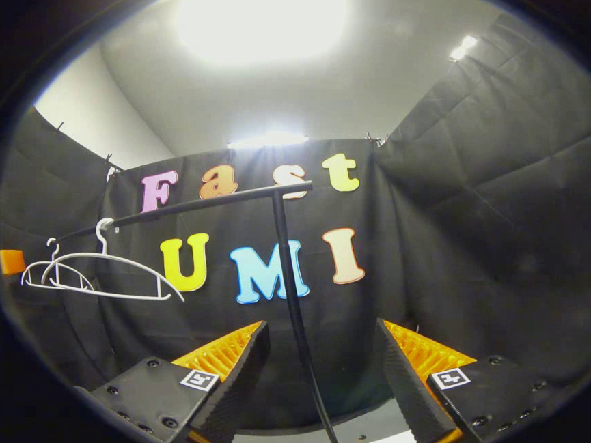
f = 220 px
<question>How far into the scene is the point at [193, 111], counting from the camera?</question>
<answer>I'd say 206.4 cm.</answer>
<question>The point at [196, 115] is how far from the camera?</question>
<answer>I'd estimate 213.1 cm.</answer>
<question>Please tell me the depth of the point at [249, 270] as seen from the camera.</question>
<answer>The point at [249, 270] sits about 99.6 cm away.</answer>
<question>How much distance lies between the point at [498, 196] and the point at [193, 111], point to point?</question>
<answer>That's roughly 279.3 cm.</answer>
<question>Which one's nearer, the point at [380, 77] or the point at [498, 196]?</question>
<answer>The point at [498, 196] sits closer.</answer>
